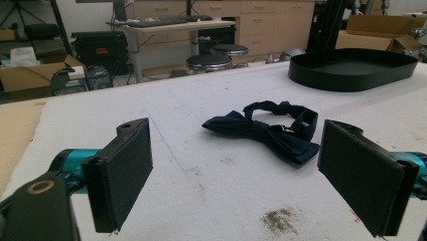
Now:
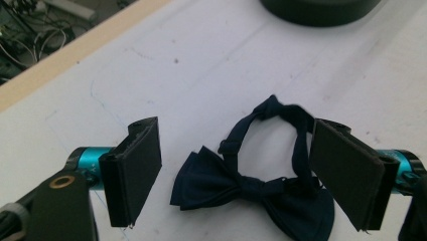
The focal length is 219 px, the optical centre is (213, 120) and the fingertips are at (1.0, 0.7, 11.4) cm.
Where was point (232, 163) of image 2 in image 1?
[248, 113]
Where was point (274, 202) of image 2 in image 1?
[274, 132]
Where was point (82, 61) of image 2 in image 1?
[168, 80]
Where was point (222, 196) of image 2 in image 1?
[237, 124]
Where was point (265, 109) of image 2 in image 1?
[278, 106]
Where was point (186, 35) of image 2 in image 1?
[237, 81]
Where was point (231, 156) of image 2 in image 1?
[248, 110]
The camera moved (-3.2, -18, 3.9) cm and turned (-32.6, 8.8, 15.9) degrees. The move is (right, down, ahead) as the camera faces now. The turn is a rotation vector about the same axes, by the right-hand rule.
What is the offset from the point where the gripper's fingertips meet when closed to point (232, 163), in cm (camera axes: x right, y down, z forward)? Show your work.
In image 1: (248, 113)
Lens distortion: small
Without the rotation = (248, 113) rotated by (32.6, -8.8, -15.9) degrees = (193, -35)
Shift in y = -35 − 163 = -198 px
Pixels from centre = -35 − 120 = -155 px
Depth = (focal length × move down − pixels from centre × move ahead) ÷ shift = (219 × (-18) − (-155) × 3.9) ÷ (-198) = (-3942 − (-604.5)) ÷ (-198) = -3337.5 ÷ (-198) = 16.9 cm
Right of the camera = (x − centre x) × depth ÷ focal length = (232 − 213) × 16.9 ÷ 219 = 1.5 cm
Down from the camera = (y − centre y) × depth ÷ focal length = (163 − 120) × 16.9 ÷ 219 = 3.3 cm
Offset = (right, down, depth) − fingertips = (1.5, 3.3, 16.9) − (1.0, 0.7, 11.4) = (0.5, 2.6, 5.5) cm
If I closed now, would that point be between the fingertips? no
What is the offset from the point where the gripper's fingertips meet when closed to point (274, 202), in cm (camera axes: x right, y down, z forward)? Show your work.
In image 1: (274, 132)
Lens distortion: small
Without the rotation = (274, 132) rotated by (32.6, -8.8, -15.9) degrees = (227, -16)
Shift in y = -16 − 202 = -218 px
Pixels from centre = -16 − 120 = -136 px
Depth = (focal length × move down − pixels from centre × move ahead) ÷ shift = (219 × (-18) − (-136) × 3.9) ÷ (-218) = (-3942 − (-530.4)) ÷ (-218) = -3411.6 ÷ (-218) = 15.6 cm
Right of the camera = (x − centre x) × depth ÷ focal length = (274 − 213) × 15.6 ÷ 219 = 4.3 cm
Down from the camera = (y − centre y) × depth ÷ focal length = (202 − 120) × 15.6 ÷ 219 = 5.8 cm
Offset = (right, down, depth) − fingertips = (4.3, 5.8, 15.6) − (1.0, 0.7, 11.4) = (3.3, 5.1, 4.2) cm
If I closed now, would that point be between the fingertips? no
